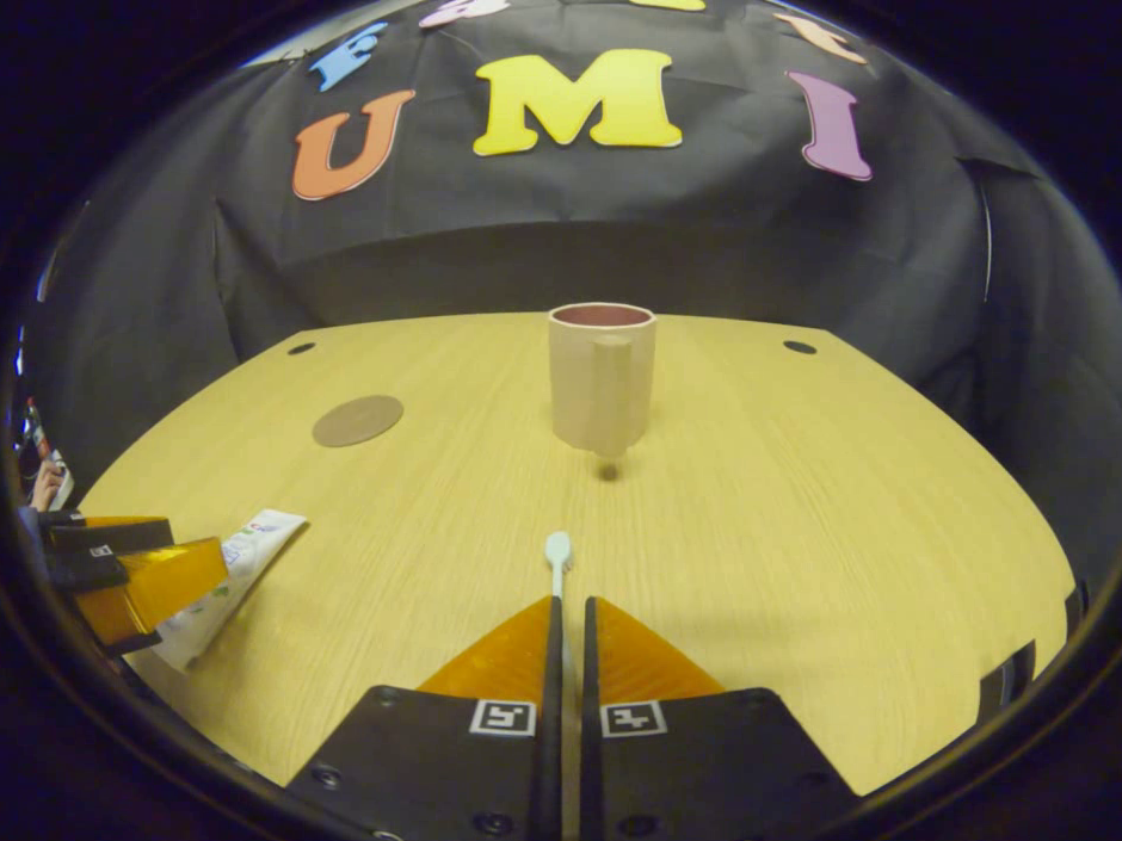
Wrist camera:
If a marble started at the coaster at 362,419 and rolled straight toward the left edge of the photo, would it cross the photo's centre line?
no
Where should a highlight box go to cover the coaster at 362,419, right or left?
left
